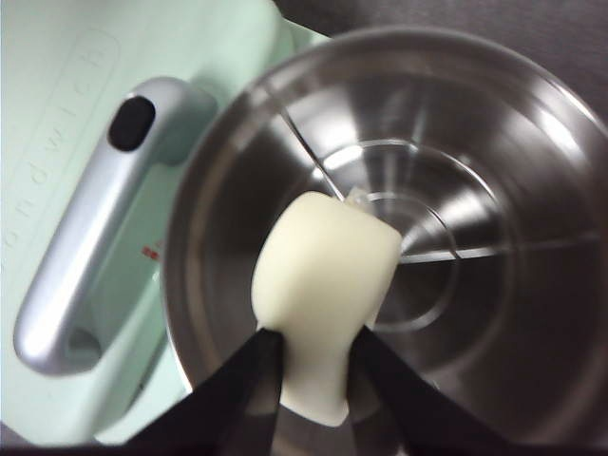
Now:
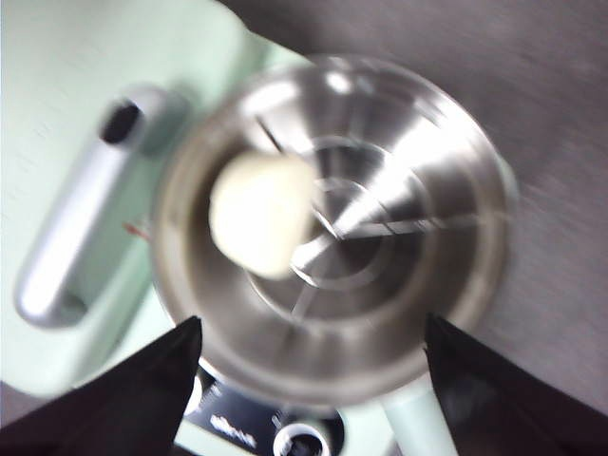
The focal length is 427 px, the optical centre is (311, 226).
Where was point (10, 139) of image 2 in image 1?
[23, 149]
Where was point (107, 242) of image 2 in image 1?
[123, 268]
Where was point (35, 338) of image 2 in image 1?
[42, 377]
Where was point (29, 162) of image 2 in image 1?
[42, 175]
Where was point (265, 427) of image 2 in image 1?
out of view
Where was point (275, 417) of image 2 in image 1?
out of view
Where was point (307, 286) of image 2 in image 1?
hidden
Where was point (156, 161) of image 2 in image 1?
[180, 173]
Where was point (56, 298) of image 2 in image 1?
[56, 337]
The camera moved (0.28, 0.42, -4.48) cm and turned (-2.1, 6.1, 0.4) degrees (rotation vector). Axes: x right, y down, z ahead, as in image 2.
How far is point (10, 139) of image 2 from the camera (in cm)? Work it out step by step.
In image 1: (23, 149)
Lens distortion: small
With the camera's turn undone = (23, 149) rotated by (2.1, -6.1, -0.4) degrees = (-52, 128)
Shift in x = -52 - 10 = -62 px
Pixels from centre = -52 - 311 = -363 px
Depth = (focal length × move right - pixels from centre × move ahead) / shift = (427 × 0.28 - (-363) × (-4.48)) / (-62) = (119.56 - 1626.24) / (-62) = -1506.68 / (-62) = 24.3 cm
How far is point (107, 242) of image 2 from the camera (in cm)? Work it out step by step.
In image 1: (123, 268)
Lens distortion: small
With the camera's turn undone = (123, 268) rotated by (2.1, -6.1, -0.4) degrees = (67, 256)
Shift in x = 67 - 107 = -40 px
Pixels from centre = 67 - 311 = -244 px
Depth = (focal length × move right - pixels from centre × move ahead) / shift = (427 × 0.28 - (-244) × (-4.48)) / (-40) = (119.56 - 1093.12) / (-40) = -973.56 / (-40) = 24.3 cm
